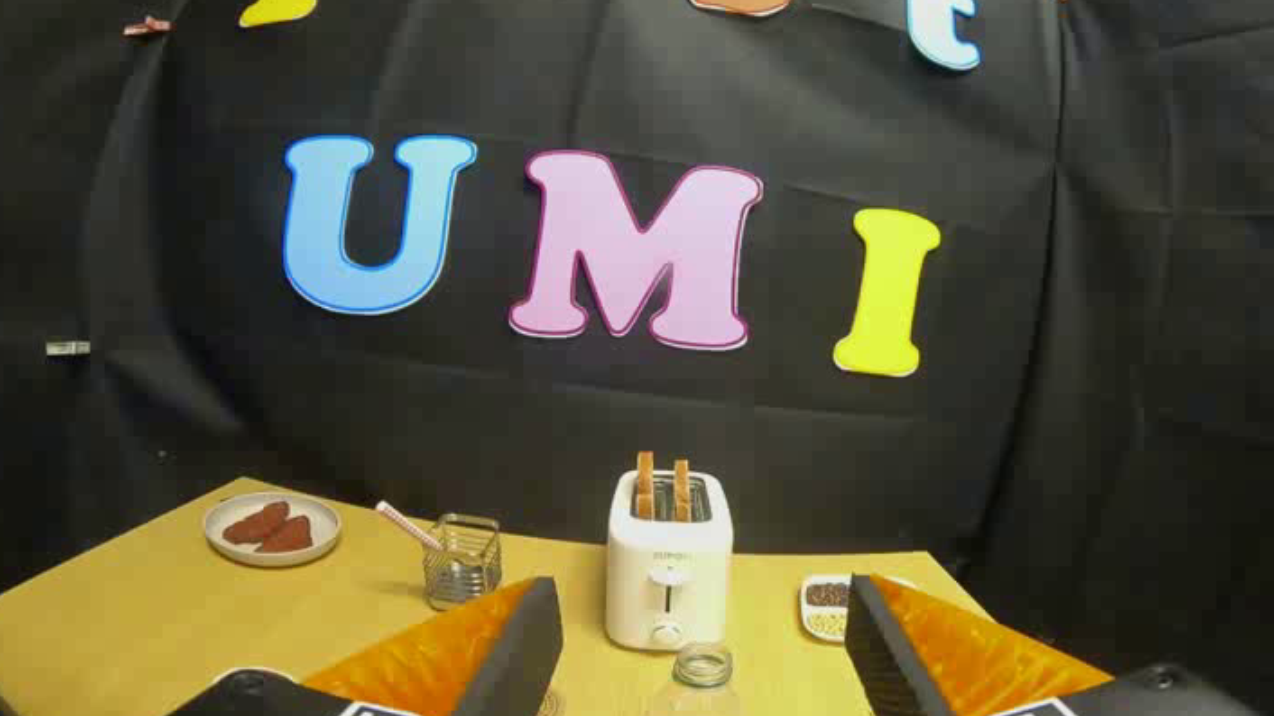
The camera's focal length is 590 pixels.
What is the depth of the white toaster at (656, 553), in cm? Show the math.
True span ≈ 11.5 cm
Endpoints: (606, 550), (731, 558)
Apparent span = √((731 − 606)² + (558 − 550)²) = 125 px
Depth = focal length × true span ÷ apparent span = 590 × 11.5 ÷ 125 = 54.3 cm
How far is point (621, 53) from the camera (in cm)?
80.7
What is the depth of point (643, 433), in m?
0.832
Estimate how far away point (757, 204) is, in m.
0.854
